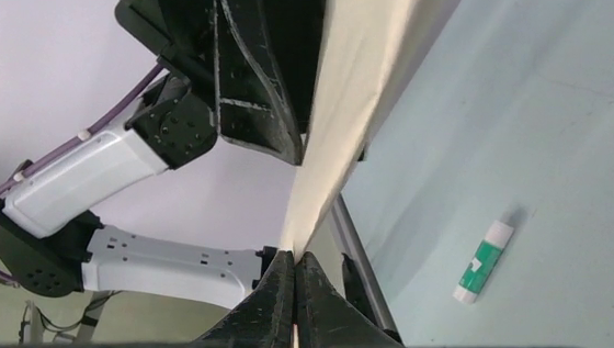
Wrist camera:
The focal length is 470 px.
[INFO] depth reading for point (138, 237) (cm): 52
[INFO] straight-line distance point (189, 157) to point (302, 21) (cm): 17
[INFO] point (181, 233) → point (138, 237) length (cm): 36
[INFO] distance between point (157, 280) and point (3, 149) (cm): 44
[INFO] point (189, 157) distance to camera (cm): 40
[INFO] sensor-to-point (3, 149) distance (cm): 76
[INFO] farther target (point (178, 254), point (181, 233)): point (181, 233)
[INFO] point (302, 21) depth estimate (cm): 28
